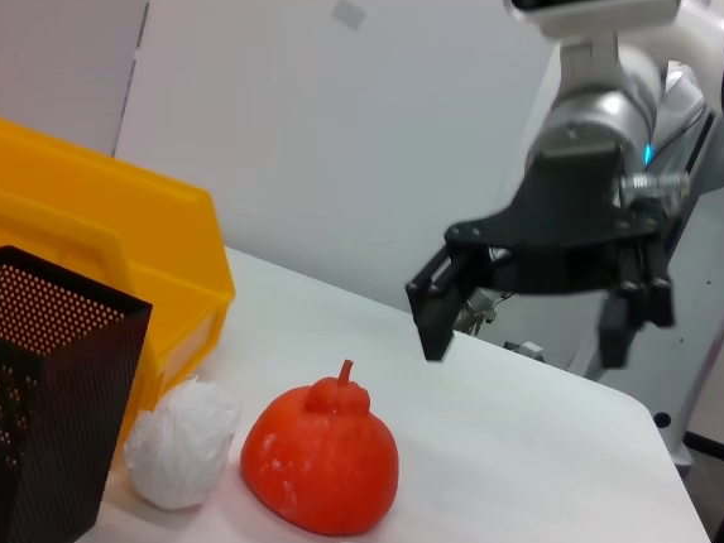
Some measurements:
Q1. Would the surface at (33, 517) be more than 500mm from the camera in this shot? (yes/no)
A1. No

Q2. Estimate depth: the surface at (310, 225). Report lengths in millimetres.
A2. 824mm

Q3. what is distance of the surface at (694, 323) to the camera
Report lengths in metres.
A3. 1.834m

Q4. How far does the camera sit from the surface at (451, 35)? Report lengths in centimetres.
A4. 75.9cm

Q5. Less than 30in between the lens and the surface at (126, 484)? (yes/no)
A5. Yes

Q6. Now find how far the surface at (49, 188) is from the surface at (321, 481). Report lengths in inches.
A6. 10.3in

